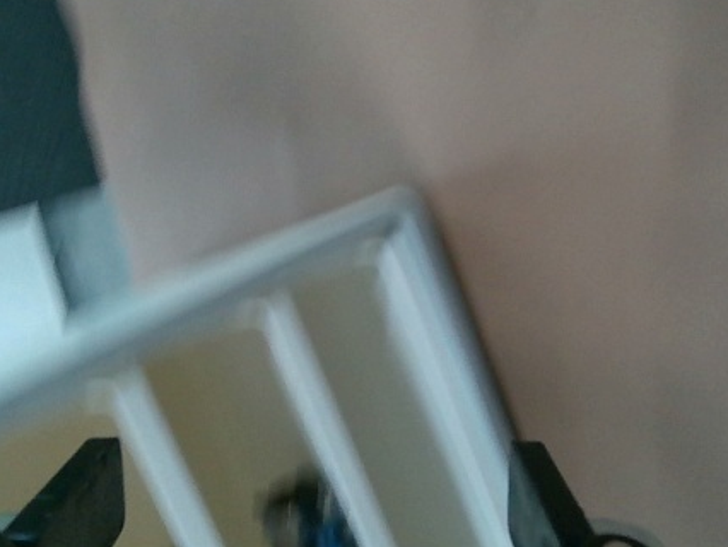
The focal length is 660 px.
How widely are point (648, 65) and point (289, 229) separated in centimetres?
26.3

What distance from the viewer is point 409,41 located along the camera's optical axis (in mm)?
287

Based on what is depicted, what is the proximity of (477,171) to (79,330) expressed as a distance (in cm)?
17.1

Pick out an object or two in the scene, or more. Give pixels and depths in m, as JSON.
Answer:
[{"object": "drawer fronts", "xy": [318, 375], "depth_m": 0.289}]

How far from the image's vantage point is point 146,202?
61.6 centimetres

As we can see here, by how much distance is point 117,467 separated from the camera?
15.2 centimetres

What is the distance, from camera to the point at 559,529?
0.391ft

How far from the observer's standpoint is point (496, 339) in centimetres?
31.8

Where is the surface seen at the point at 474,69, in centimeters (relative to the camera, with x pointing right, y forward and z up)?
(4.5, 26.7, 8.4)

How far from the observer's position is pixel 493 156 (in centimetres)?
27.6

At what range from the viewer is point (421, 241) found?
0.311m

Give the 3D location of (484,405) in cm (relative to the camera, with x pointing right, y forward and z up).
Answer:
(5.8, 32.7, -6.4)

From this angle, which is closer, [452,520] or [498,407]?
[498,407]

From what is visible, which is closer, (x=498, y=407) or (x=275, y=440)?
(x=275, y=440)

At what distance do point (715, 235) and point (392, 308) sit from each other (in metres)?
0.152

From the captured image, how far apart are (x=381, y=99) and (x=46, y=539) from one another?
24.5 centimetres

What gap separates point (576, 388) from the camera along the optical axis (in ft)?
0.952

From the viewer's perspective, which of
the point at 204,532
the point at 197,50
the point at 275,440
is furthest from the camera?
the point at 197,50
